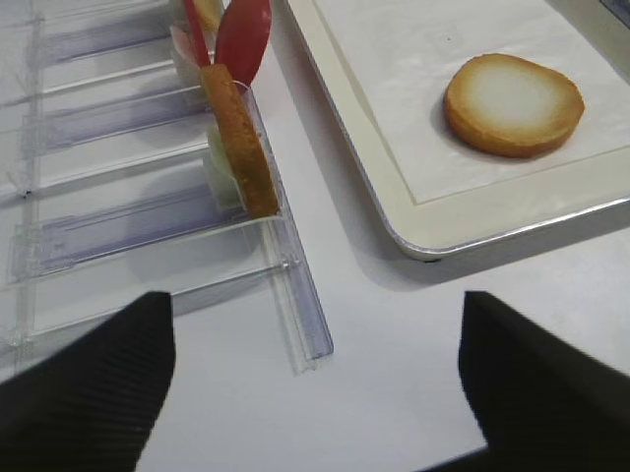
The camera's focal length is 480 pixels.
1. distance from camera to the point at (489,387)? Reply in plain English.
That's 10.1 cm.
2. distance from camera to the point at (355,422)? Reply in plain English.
That's 26.0 cm.
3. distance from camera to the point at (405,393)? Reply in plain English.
That's 26.7 cm.
